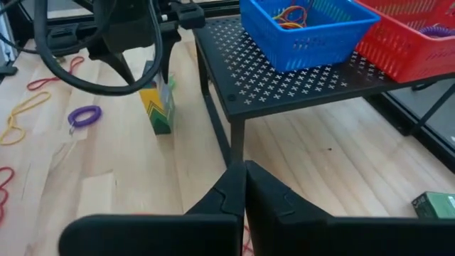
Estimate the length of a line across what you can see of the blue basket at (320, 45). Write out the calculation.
True size ≈ 12.9 cm
Edges: (250, 35), (362, 35)
Size in the image = 362 − 250 = 112 px
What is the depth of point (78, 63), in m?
0.53
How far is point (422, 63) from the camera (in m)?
0.22
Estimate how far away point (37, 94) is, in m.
0.45
